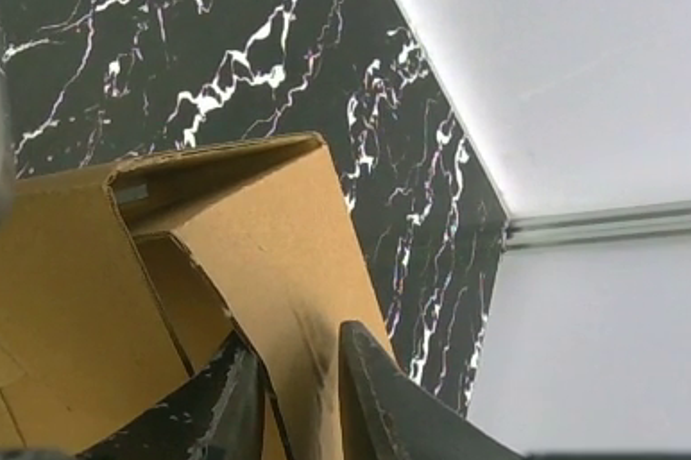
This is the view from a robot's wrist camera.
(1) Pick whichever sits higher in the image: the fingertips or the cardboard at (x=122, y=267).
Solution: The cardboard at (x=122, y=267)
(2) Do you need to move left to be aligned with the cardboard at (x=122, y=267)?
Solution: Yep
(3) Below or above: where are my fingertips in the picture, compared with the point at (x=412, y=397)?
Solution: Above
